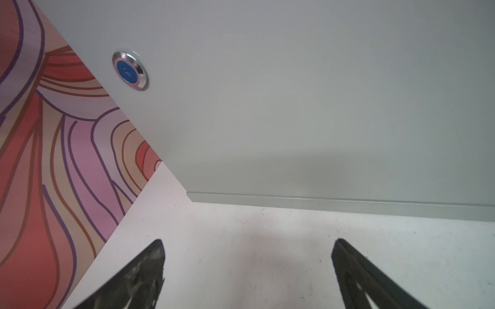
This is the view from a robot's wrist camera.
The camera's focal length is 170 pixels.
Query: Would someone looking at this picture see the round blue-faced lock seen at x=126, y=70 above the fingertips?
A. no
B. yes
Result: B
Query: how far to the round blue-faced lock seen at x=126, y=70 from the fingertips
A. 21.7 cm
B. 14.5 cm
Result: B
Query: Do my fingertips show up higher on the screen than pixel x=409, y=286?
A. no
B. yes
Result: B
